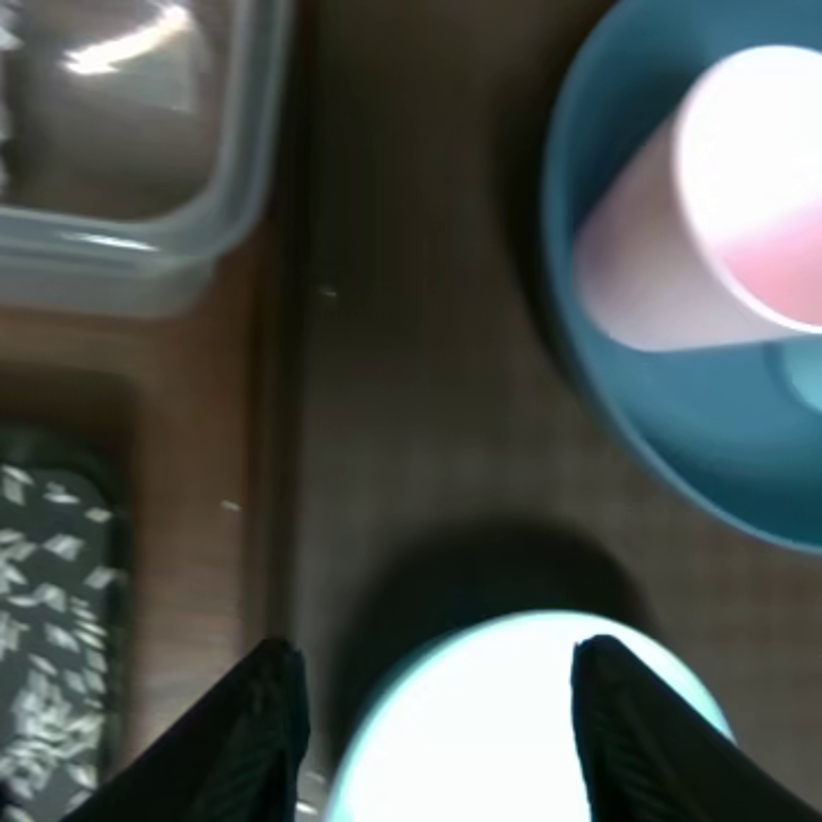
<question>If we want the gripper closer to the white-pink cup, do we nudge it right or left?
(A) left (B) right</question>
<answer>B</answer>
<question>Which vertical direction in image space decreases the gripper's distance from the white-pink cup?
(A) down (B) up</question>
<answer>B</answer>
<question>Moving the gripper 10cm ahead, are its fingertips carried past the white-pink cup?
(A) Yes (B) No</question>
<answer>B</answer>
